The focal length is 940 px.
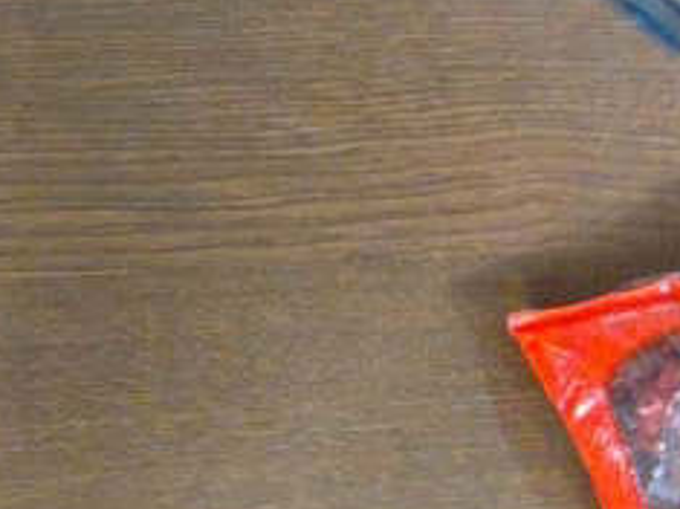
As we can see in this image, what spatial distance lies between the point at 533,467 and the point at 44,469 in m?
0.18

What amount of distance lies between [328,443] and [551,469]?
0.08 metres

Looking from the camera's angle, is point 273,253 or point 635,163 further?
point 635,163

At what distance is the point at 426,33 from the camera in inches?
14.71

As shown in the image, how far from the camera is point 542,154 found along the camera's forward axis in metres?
0.38

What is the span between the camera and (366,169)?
36.0 centimetres

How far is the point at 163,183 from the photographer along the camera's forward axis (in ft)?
1.13

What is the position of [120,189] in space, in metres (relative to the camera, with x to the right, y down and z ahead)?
(-0.081, -0.024, 0.339)

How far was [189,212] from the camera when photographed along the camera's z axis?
13.52 inches

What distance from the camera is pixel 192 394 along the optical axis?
0.33 m

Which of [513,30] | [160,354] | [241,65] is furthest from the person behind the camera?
[513,30]

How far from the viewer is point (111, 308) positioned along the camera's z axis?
13.07 inches

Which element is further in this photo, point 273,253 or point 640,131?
point 640,131

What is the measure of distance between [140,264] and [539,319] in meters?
0.14

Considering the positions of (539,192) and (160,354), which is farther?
(539,192)

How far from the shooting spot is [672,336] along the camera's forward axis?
342 mm

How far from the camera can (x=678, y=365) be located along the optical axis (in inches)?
13.40

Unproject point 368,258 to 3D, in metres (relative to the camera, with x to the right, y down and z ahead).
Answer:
(0.009, 0.002, 0.355)

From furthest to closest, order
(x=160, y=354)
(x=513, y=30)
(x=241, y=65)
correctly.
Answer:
(x=513, y=30)
(x=241, y=65)
(x=160, y=354)

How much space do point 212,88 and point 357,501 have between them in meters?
0.16

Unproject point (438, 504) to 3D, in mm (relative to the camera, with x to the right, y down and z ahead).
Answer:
(35, 91, 346)

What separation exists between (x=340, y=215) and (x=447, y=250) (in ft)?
0.14

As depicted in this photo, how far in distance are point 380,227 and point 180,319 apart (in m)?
0.08
